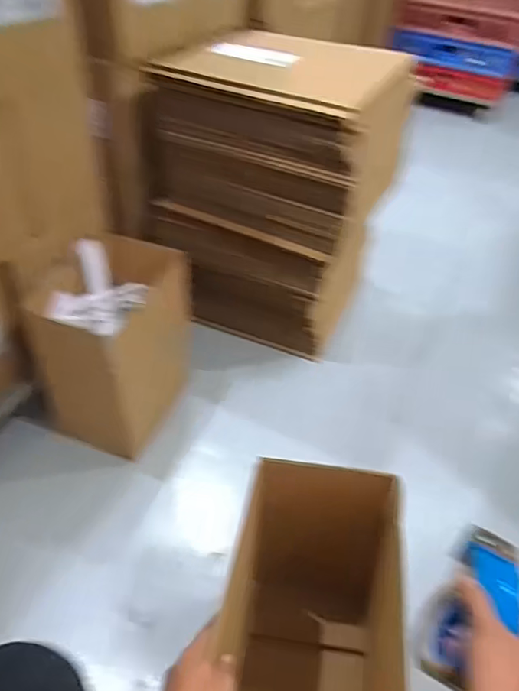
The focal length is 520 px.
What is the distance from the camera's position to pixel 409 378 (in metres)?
1.376

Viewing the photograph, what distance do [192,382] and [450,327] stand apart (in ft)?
2.527

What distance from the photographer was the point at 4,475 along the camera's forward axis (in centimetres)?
113.3

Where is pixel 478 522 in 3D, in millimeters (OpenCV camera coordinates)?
(469, 379, 1102)

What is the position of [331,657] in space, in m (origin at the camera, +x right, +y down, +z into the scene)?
(0.120, 0.519, 0.856)

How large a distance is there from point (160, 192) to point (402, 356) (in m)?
0.773

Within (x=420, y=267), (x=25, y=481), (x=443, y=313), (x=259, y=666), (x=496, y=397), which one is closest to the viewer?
(x=259, y=666)

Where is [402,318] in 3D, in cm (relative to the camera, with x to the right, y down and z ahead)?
(41.8, -8.0, 151.0)

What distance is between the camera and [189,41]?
127.2 cm

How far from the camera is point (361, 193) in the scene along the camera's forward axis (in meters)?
1.323

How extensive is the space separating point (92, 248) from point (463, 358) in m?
0.988

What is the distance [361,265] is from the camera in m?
1.444

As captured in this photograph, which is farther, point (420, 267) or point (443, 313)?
point (420, 267)

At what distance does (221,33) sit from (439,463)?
1208 mm

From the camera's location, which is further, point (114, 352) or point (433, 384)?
point (433, 384)

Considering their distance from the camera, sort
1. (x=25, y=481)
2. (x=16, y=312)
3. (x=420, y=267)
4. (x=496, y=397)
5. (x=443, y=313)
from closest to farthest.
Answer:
(x=16, y=312), (x=25, y=481), (x=496, y=397), (x=443, y=313), (x=420, y=267)

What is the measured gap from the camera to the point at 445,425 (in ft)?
4.211

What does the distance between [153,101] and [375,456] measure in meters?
1.000

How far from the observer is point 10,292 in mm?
1009

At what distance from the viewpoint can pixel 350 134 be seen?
98.8 cm

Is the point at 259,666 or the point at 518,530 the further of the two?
the point at 518,530

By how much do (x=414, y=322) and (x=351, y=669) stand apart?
93.0 centimetres

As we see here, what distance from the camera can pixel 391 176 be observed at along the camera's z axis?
1.353 m
